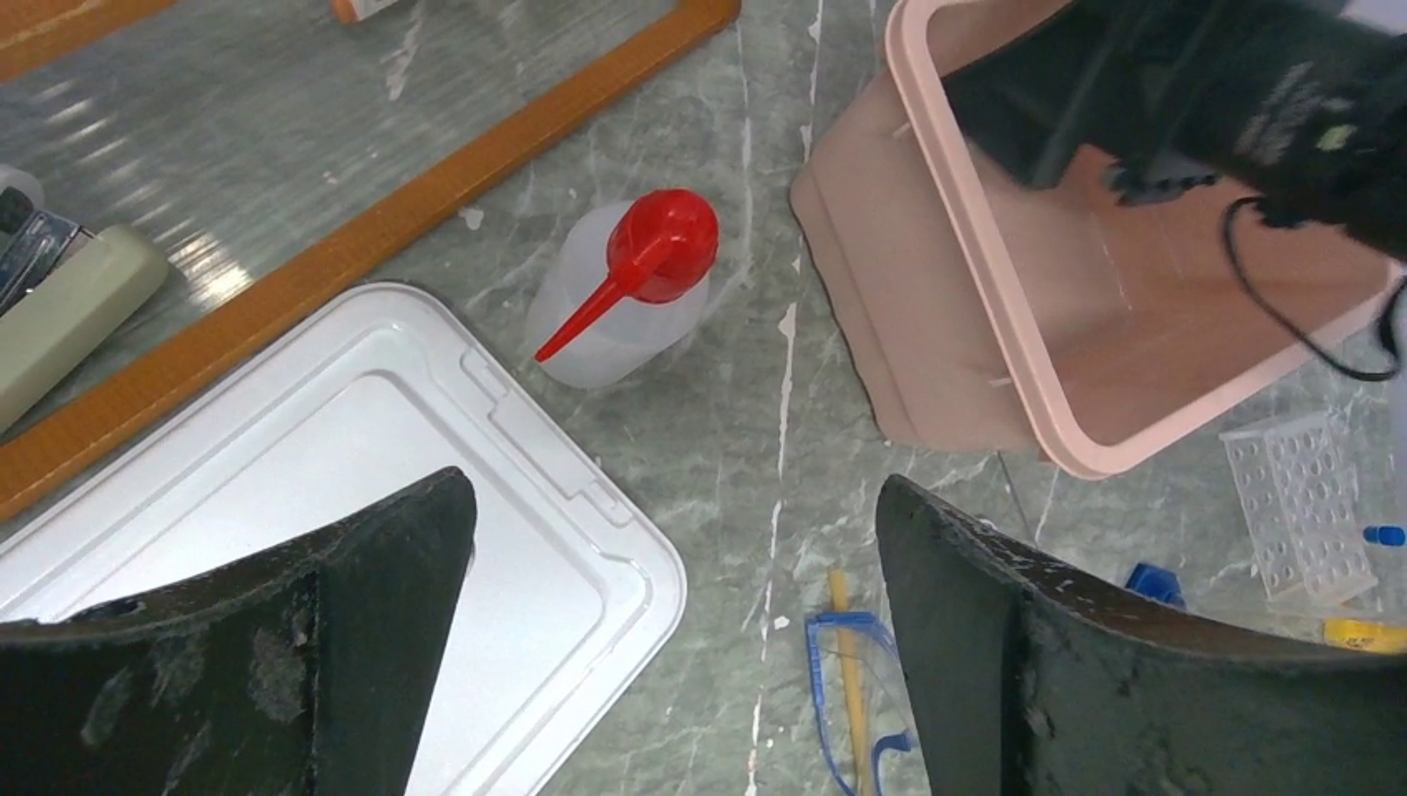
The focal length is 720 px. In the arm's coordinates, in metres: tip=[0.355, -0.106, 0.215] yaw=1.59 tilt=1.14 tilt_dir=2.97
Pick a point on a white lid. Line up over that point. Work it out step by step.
White lid: pixel (374, 398)
Going straight down, the gripper lands at: (521, 522)
Gap right in the picture ≈ -0.067 m
Gap up in the picture ≈ 0.050 m
Picture right, in the arm's axes = (cos(yaw), sin(yaw)) = (cos(1.59), sin(1.59)) = (-0.019, 1.000)
Picture up, in the arm's axes = (-sin(yaw), cos(yaw)) = (-1.000, -0.019)
Move = gap right × picture right + gap up × picture up = -0.067 × (-0.019, 1.000) + 0.050 × (-1.000, -0.019) = (-0.049, -0.068) m
New position = tip + move = (0.355, -0.106) + (-0.049, -0.068) = (0.306, -0.174) m
Distance to move = √((-0.049)² + (-0.068)²) = 0.084 m
Lined up before moving (within 0.02 m)? 0.084 ≥ 0.02, so no
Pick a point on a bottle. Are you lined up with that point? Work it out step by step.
Bottle: pixel (623, 294)
Going straight down, the gripper lands at: (521, 522)
Gap right in the picture ≈ 0.007 m
Gap up in the picture ≈ 0.067 m
Picture right, in the arm's axes = (cos(yaw), sin(yaw)) = (cos(1.59), sin(1.59)) = (-0.019, 1.000)
Picture up, in the arm's axes = (-sin(yaw), cos(yaw)) = (-1.000, -0.019)
Move = gap right × picture right + gap up × picture up = 0.007 × (-0.019, 1.000) + 0.067 × (-1.000, -0.019) = (-0.067, 0.006) m
New position = tip + move = (0.355, -0.106) + (-0.067, 0.006) = (0.288, -0.100) m
Distance to move = √((-0.067)² + 0.006²) = 0.067 m
Lined up (within 0.02 m)? 0.067 ≥ 0.02, so no
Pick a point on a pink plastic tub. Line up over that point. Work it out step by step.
Pink plastic tub: pixel (989, 315)
Going straight down, the gripper lands at: (521, 522)
Gap right in the picture ≈ 0.157 m
Gap up in the picture ≈ 0.081 m
Picture right, in the arm's axes = (cos(yaw), sin(yaw)) = (cos(1.59), sin(1.59)) = (-0.019, 1.000)
Picture up, in the arm's axes = (-sin(yaw), cos(yaw)) = (-1.000, -0.019)
Move = gap right × picture right + gap up × picture up = 0.157 × (-0.019, 1.000) + 0.081 × (-1.000, -0.019) = (-0.084, 0.155) m
New position = tip + move = (0.355, -0.106) + (-0.084, 0.155) = (0.271, 0.049) m
Distance to move = √((-0.084)² + 0.155²) = 0.176 m
Lined up before moving (within 0.02 m)? 0.176 ≥ 0.02, so no
